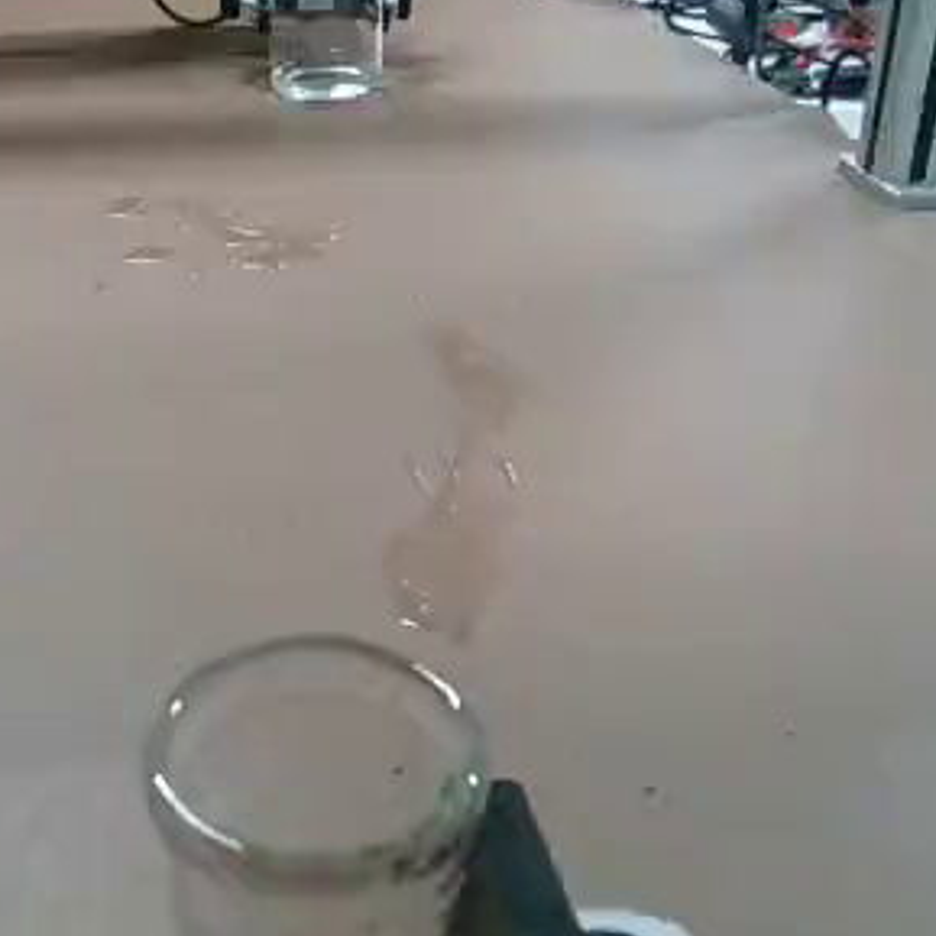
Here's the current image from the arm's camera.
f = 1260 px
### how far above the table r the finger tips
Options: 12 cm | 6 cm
12 cm

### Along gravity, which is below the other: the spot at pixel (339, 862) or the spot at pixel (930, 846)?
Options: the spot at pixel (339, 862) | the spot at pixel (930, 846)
the spot at pixel (930, 846)

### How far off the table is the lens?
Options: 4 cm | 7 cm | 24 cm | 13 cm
24 cm

